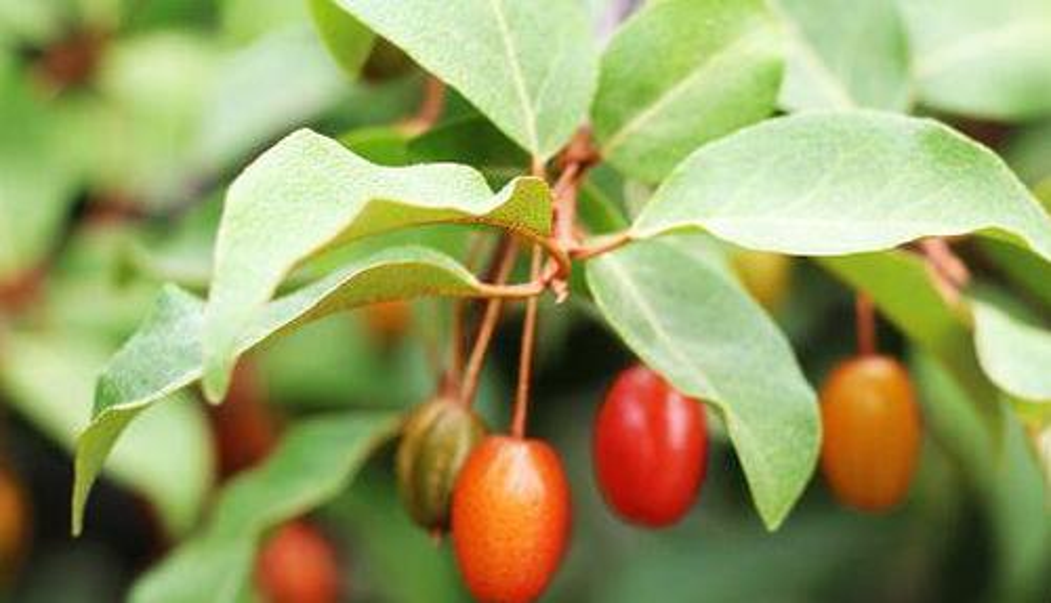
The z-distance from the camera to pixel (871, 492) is thirty-three centimetres.
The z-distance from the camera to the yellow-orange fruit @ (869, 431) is thirty-two centimetres.
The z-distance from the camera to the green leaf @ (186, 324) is twenty-eight centimetres.
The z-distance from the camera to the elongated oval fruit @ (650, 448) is thirty-one centimetres.
